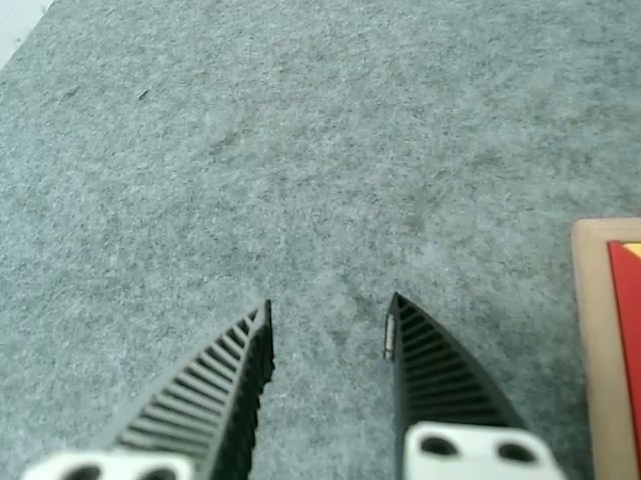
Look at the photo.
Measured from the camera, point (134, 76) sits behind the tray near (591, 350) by 0.15 metres.
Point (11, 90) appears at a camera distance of 0.33 metres.
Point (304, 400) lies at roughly 0.17 metres from the camera.
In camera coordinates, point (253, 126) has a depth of 0.24 metres.
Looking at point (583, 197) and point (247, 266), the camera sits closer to point (583, 197).
